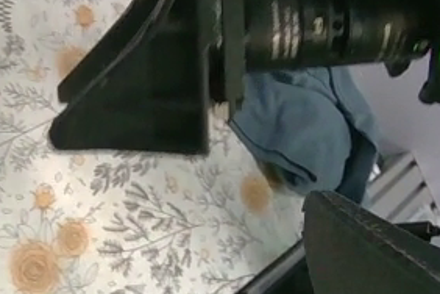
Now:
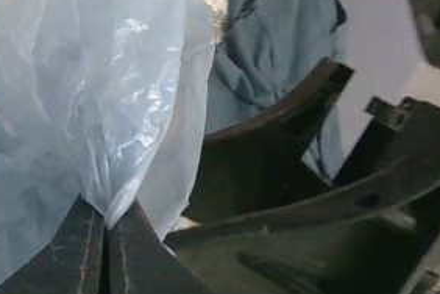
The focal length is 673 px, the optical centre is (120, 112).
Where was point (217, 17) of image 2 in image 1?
hidden
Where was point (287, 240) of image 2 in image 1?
moved
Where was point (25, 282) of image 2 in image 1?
on the gripper
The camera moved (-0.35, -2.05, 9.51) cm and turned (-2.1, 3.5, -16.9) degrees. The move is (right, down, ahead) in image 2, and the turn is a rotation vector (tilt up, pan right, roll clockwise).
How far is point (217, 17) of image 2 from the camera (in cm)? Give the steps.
Match in image 1: hidden, so can't triangulate
Depth ≈ 61.5 cm
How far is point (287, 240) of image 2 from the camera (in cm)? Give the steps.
Match in image 1: it moved, so can't triangulate
Depth ≈ 22.5 cm
